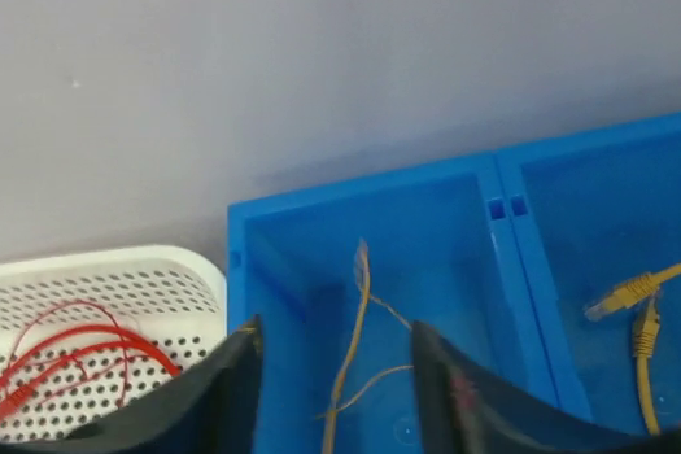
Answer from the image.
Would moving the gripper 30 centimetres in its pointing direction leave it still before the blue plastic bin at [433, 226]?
no

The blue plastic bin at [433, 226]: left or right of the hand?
right

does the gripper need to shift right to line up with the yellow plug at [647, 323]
yes

